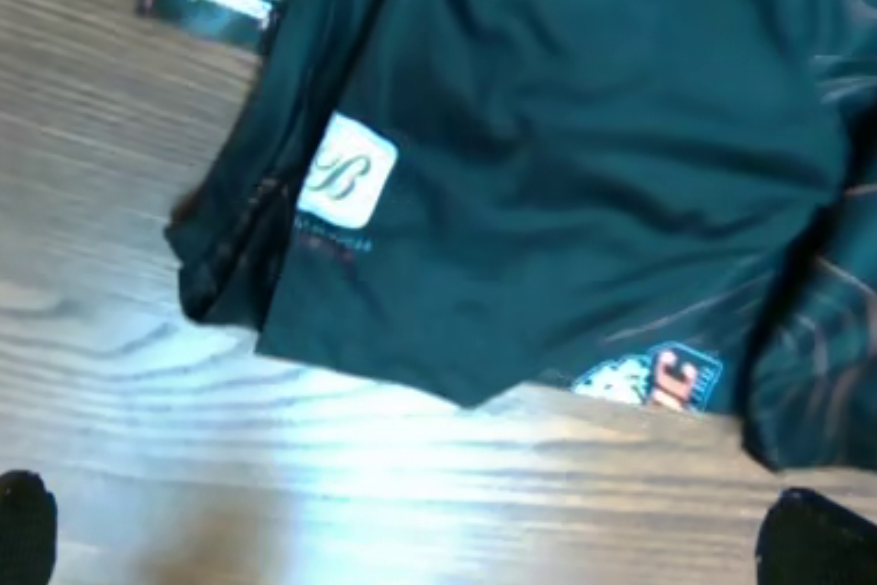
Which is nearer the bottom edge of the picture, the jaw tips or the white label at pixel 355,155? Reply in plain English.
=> The jaw tips are closer to the bottom edge than the white label at pixel 355,155.
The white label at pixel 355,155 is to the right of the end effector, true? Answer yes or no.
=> No.
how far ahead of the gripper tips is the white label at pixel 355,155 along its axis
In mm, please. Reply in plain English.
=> Still 168 mm.
